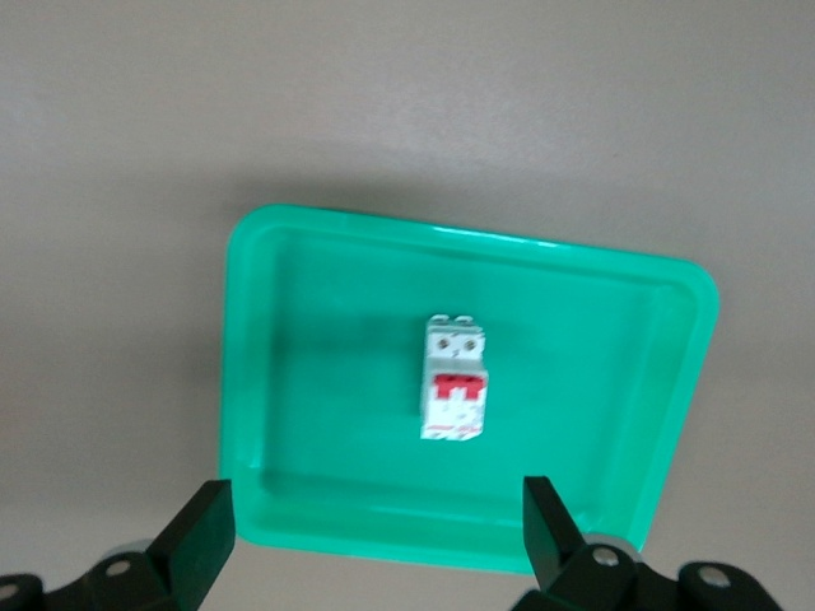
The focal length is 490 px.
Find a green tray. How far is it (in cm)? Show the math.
Pixel: (294, 381)
Edges: (223, 368), (680, 429)
Apparent span = sqrt((680 - 223)^2 + (429 - 368)^2) = 461 px
True span ≈ 33.5 cm
Distance from the camera = focal length * true span / apparent span = 490 * 33.5 / 461 = 35.6 cm
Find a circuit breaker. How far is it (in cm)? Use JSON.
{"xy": [455, 378], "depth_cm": 30.2}
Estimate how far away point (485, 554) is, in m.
0.386
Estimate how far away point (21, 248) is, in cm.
34.7
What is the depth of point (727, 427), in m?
0.392
